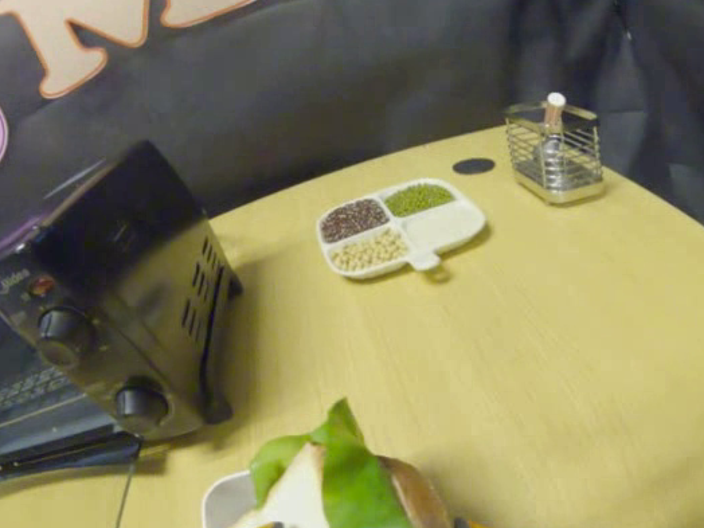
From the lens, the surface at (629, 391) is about 22 cm away.
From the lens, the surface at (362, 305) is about 35 cm away.
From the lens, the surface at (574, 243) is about 34 cm away.
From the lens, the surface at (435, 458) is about 22 cm away.
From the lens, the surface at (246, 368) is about 32 cm away.
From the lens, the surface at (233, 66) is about 54 cm away.
